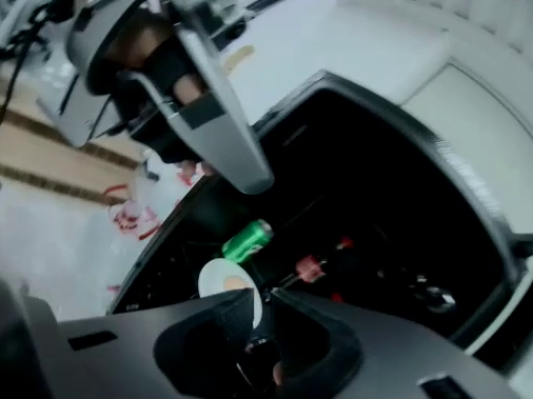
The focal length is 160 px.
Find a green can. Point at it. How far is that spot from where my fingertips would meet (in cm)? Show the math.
Where the fingertips would meet: pixel (252, 284), depth ≈ 10.7 cm
Green can: pixel (245, 240), depth ≈ 34.4 cm
Forward = object depth - fingertip depth = 34.4 - 10.7 = 23.7 cm
Right of the fingertips ≈ -3.0 cm
Down from the fingertips ≈ 1.6 cm
Total distance = √(forward² + right² + down²) = √(23.7² + (-3.0)² + 1.6²) = 23.9 cm
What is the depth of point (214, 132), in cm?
7.6
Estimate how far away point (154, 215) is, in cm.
82.6
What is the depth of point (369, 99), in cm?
14.6
